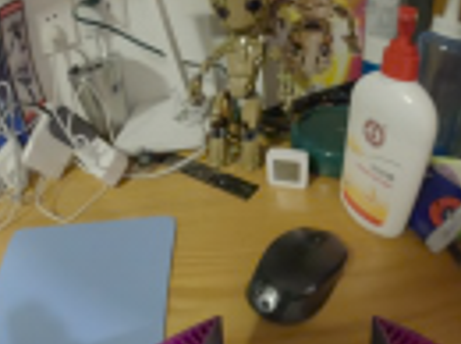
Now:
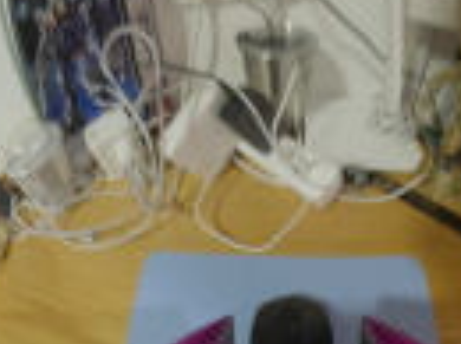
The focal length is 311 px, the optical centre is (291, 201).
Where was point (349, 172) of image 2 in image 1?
[135, 154]
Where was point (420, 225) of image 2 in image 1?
[191, 190]
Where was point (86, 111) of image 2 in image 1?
out of view
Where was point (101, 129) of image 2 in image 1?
[1, 153]
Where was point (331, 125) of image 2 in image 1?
[143, 123]
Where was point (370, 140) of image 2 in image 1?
[169, 128]
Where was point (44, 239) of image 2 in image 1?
out of view
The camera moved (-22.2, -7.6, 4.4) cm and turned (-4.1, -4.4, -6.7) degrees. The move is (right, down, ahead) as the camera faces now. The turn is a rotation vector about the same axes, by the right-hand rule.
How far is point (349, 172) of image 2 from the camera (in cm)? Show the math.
In image 1: (135, 154)
Lens distortion: too large to triangulate
Depth by eye ≈ 32.4 cm
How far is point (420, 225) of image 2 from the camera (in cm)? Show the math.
In image 1: (191, 190)
Lens distortion: too large to triangulate
Depth by eye ≈ 30.8 cm
